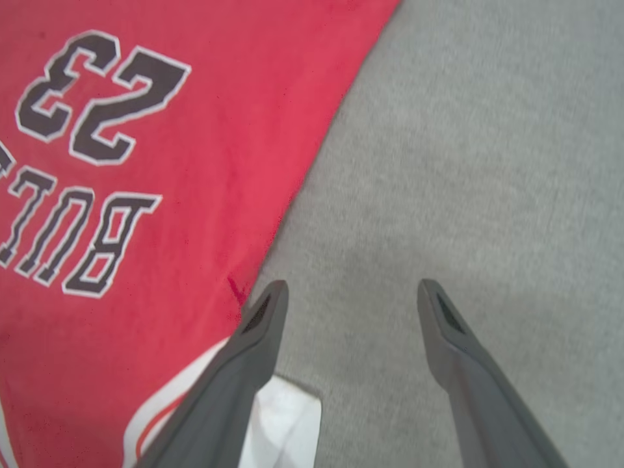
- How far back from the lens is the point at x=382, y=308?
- Around 0.164 m
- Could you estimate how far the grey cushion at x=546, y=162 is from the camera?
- Around 0.174 m
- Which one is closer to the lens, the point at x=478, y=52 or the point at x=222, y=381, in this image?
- The point at x=222, y=381
